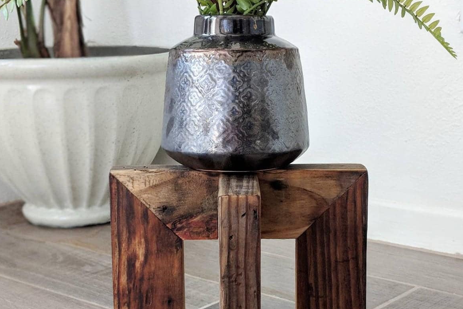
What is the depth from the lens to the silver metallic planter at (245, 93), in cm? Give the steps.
Edges: (235, 15), (235, 172)
True span across the view ≈ 18.2 cm
Span in the image = 172 - 15 = 157 px
Focal length ≈ 680 px
Depth = focal length × true span / span in the image = 680 × 18.2 / 157 = 78.8 cm
